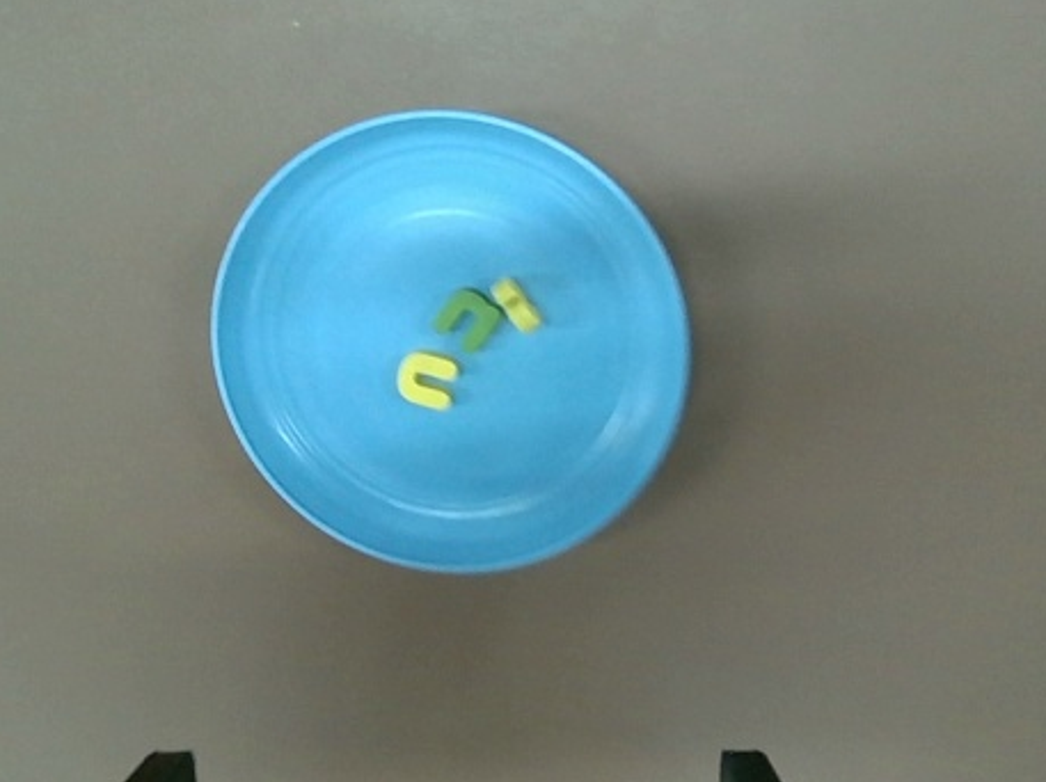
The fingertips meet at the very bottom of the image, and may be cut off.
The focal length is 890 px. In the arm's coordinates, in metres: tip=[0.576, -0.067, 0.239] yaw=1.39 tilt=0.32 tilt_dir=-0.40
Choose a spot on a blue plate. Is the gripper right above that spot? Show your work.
Blue plate: at (465, 485)
Going straight down, the gripper lands at: (531, 365)
Offset right in the image ≈ -0.029 m
Offset up in the image ≈ -0.056 m
Image right, in the arm's axes = (cos(yaw), sin(yaw)) = (cos(1.39), sin(1.39)) = (0.180, 0.984)
Image up, in the arm's axes = (-sin(yaw), cos(yaw)) = (-0.984, 0.180)
Move = offset right × image right + offset up × image up = -0.029 × (0.180, 0.984) + (-0.056) × (-0.984, 0.180) = (0.050, -0.039) m
Target = tip + move = (0.576, -0.067) + (0.050, -0.039) = (0.626, -0.106) m
Length of the move = √(0.050² + (-0.039)²) = 0.063 m
Lined up (within 0.02 m)? 0.063 ≥ 0.02, so no
